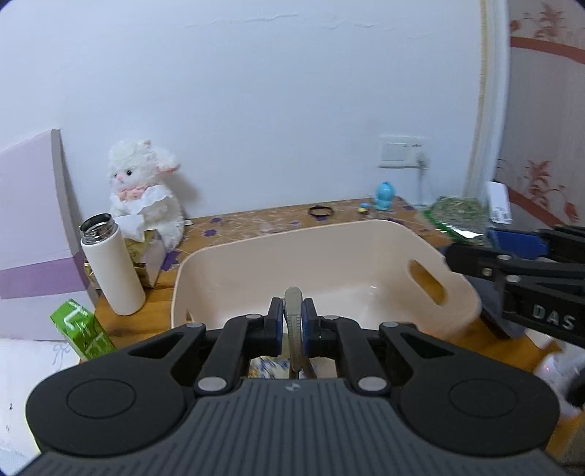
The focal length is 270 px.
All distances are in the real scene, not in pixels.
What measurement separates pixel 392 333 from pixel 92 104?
0.661m

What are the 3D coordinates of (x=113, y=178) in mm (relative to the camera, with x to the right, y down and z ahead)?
(-346, -115, 434)

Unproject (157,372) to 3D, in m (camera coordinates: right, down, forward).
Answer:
(-0.036, 0.035, 0.059)

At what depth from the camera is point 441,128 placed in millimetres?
674

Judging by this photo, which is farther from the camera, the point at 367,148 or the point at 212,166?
the point at 367,148

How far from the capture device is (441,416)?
43 millimetres

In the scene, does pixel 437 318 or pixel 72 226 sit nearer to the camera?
pixel 437 318

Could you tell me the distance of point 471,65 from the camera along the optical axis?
57.7 centimetres

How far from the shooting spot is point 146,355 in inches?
2.88

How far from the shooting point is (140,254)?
406 millimetres

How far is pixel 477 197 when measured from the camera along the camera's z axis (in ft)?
2.704

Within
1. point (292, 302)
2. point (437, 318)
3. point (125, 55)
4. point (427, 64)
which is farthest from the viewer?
point (427, 64)

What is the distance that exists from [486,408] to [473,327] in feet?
1.282

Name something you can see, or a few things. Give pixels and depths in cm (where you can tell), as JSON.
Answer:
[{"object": "black hair tie", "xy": [321, 211]}, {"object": "green carton", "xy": [82, 330], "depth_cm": 21.1}, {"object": "white flask", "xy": [112, 267], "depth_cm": 32.1}, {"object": "counter", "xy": [256, 220], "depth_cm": 61.9}, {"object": "white plush lamb", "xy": [144, 198], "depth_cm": 44.6}, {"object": "tub", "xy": [366, 249], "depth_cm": 38.9}]

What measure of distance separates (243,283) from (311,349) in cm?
27.2

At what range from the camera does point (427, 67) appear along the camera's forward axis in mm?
565

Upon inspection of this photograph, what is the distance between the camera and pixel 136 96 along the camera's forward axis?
44.8cm

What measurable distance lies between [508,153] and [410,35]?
49.9 centimetres
